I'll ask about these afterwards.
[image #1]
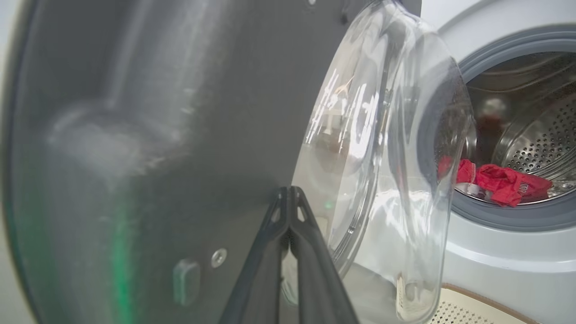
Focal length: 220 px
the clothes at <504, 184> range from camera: 453 millimeters
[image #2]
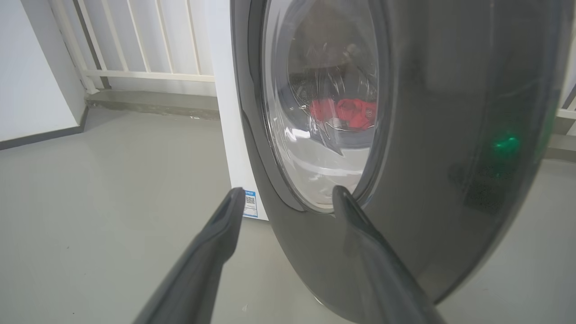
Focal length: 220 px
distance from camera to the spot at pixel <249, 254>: 612 millimeters
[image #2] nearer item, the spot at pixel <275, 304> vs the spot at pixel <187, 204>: the spot at pixel <275, 304>
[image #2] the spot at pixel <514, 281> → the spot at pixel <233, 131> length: 919 millimeters
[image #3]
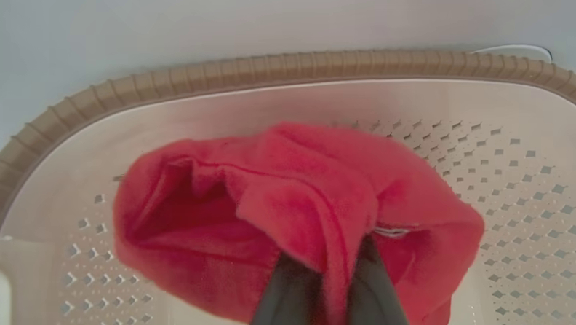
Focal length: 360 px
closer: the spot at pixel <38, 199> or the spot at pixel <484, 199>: the spot at pixel <38, 199>
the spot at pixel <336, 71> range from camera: 178 millimeters
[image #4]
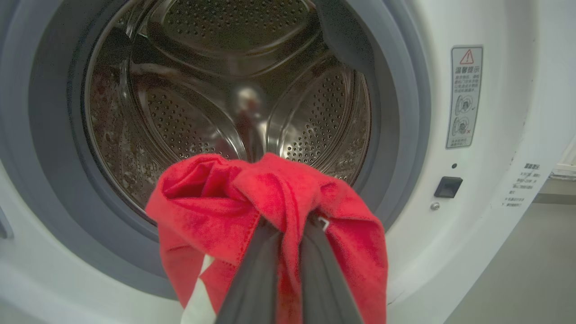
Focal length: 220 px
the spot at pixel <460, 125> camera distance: 182 millimeters
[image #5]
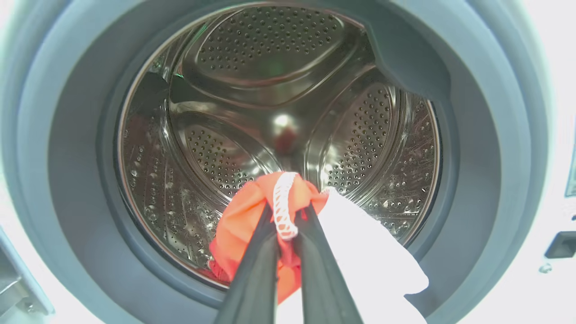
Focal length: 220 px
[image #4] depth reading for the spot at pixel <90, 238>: 205 millimeters
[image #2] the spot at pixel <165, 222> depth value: 659 millimeters
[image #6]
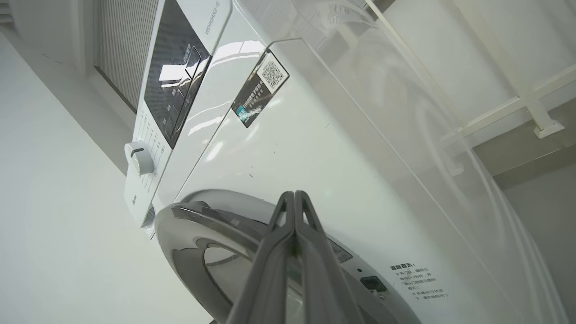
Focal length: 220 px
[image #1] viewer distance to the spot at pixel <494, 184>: 454 millimeters
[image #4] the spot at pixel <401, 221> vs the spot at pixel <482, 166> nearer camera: the spot at pixel <482, 166>
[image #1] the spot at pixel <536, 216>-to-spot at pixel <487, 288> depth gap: 78 millimeters
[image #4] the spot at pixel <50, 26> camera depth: 134 millimeters
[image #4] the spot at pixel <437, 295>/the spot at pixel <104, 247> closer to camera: the spot at pixel <104, 247>
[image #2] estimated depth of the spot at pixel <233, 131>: 549 millimeters
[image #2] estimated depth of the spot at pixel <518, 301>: 578 millimeters
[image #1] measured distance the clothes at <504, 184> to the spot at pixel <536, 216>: 90 millimeters
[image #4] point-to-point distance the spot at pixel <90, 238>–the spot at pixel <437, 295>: 369 millimeters
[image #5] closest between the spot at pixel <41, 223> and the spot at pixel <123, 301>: the spot at pixel <41, 223>
